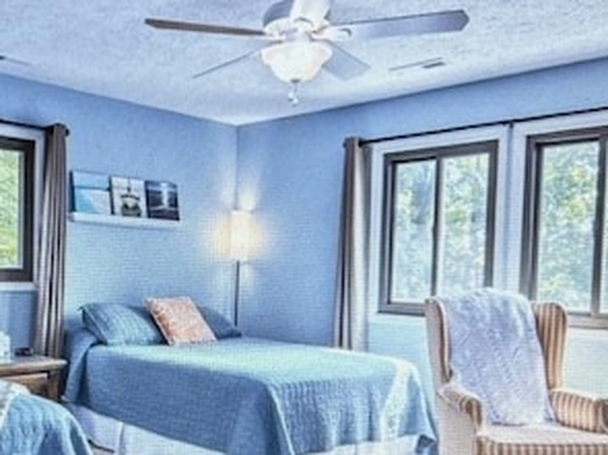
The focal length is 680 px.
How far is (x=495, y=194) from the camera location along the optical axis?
15.1 feet

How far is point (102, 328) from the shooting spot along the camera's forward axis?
4.51 metres

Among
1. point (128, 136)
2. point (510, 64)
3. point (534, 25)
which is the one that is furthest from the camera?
point (128, 136)

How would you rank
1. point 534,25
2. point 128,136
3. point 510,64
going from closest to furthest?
point 534,25 < point 510,64 < point 128,136

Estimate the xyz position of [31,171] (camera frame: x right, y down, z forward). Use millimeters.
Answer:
(-1912, -391, 4610)

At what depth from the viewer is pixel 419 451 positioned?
436cm

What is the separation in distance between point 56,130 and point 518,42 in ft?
9.70

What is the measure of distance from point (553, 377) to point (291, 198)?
2.50 m

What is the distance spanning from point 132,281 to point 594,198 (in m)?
3.23

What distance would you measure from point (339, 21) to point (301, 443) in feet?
7.08

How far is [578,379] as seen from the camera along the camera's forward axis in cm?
426

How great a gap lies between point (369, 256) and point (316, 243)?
50cm

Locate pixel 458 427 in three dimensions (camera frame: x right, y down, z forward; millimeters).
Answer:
(744, 985, 3480)

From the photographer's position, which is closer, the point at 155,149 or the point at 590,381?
the point at 590,381

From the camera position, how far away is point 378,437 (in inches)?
157

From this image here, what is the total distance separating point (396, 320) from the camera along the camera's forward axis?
5.02 metres

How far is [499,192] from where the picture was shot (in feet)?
15.0

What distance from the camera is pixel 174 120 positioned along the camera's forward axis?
556 centimetres

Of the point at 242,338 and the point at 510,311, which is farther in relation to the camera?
the point at 242,338

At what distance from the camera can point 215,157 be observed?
5.89m

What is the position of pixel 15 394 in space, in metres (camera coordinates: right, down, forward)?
(-1.21, 0.70, 2.74)

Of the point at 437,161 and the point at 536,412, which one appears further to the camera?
the point at 437,161

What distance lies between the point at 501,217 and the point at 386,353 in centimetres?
127
